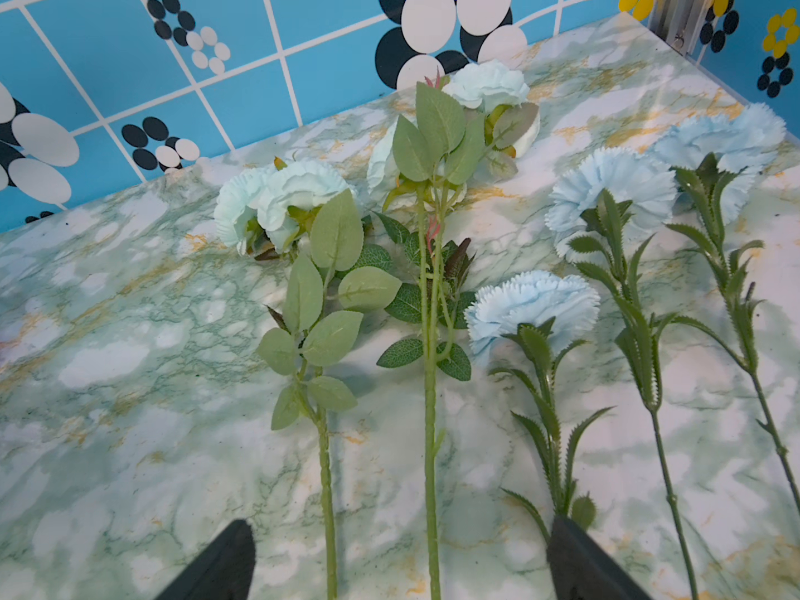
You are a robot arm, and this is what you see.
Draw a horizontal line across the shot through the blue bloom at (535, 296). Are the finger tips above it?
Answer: no
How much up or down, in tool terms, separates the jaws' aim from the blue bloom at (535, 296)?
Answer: up: 15 mm
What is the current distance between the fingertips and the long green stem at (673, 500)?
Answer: approx. 141 mm
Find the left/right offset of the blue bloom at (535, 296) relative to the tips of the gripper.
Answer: right: 73 mm
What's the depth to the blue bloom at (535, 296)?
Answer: approx. 194 mm
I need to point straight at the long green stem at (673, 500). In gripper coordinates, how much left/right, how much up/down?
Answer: right: 122 mm; down: 48 mm
